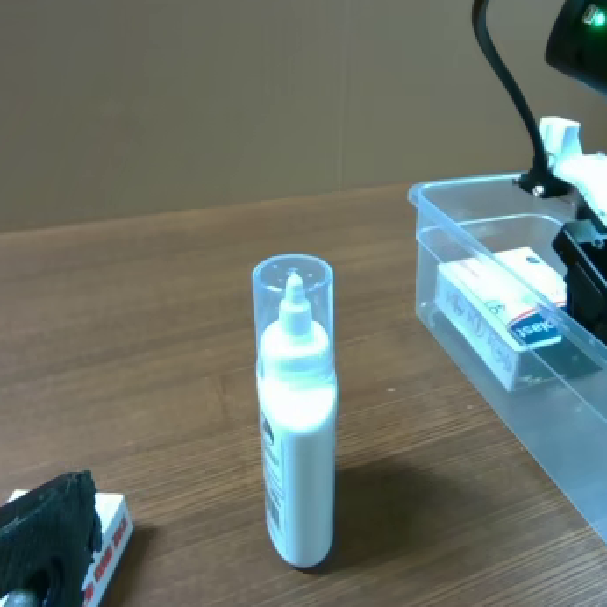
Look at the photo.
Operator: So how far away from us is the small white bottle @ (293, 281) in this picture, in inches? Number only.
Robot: 7.9
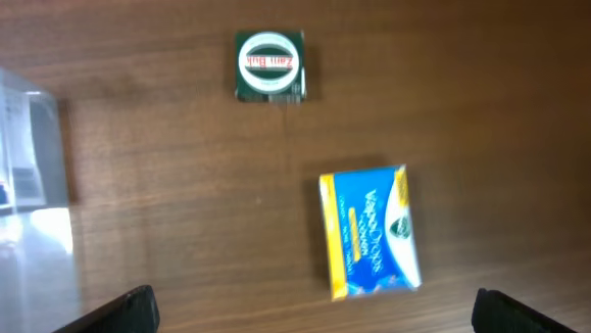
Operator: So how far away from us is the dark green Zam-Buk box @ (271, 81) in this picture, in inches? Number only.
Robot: 12.3
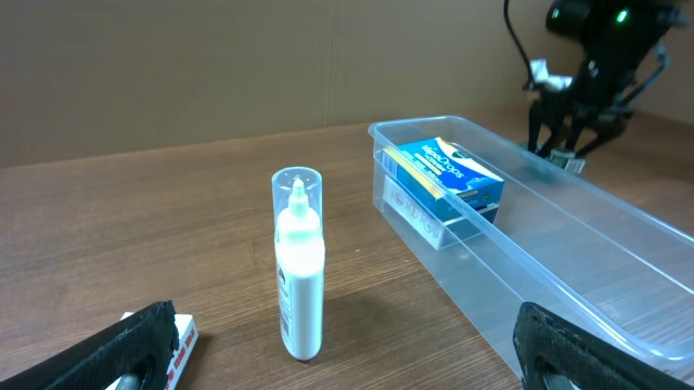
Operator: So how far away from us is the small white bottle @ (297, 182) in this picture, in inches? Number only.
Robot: 7.9
